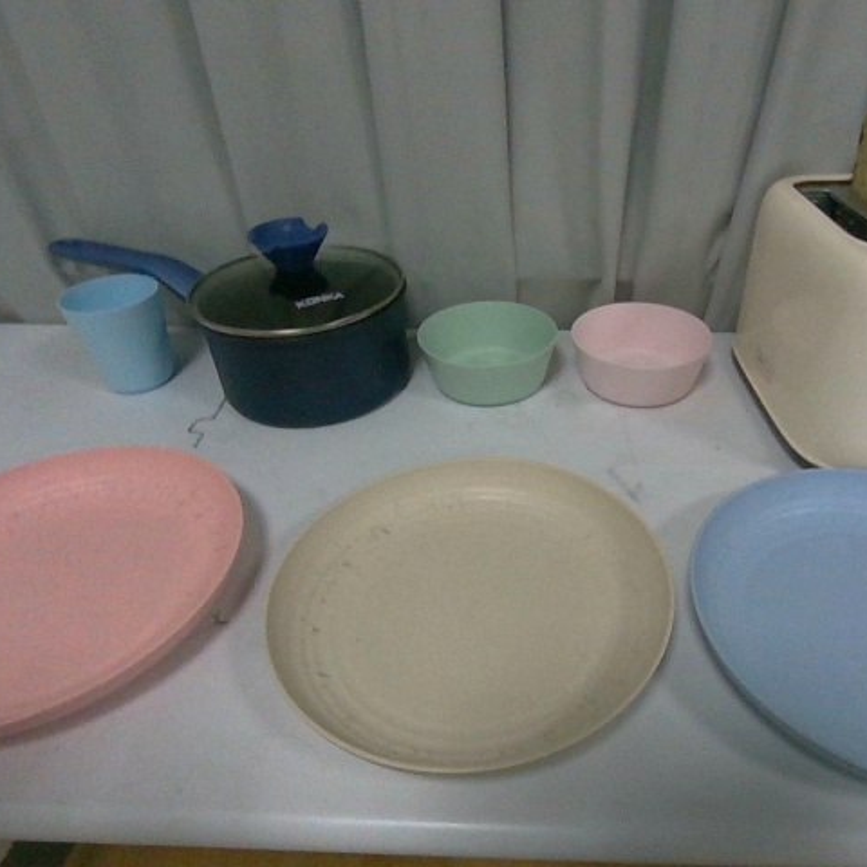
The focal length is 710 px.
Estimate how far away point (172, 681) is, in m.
0.366
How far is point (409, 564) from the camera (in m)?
0.435
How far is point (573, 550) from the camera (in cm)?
43.8
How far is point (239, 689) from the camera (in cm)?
38.6
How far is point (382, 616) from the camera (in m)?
0.407
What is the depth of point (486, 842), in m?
0.312
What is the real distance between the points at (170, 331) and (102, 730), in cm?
36.7
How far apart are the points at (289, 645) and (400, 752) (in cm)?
8.9
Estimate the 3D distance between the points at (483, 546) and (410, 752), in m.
0.148
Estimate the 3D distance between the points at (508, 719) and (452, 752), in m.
0.034
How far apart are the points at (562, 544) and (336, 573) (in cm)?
14.0
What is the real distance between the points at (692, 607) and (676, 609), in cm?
1.1
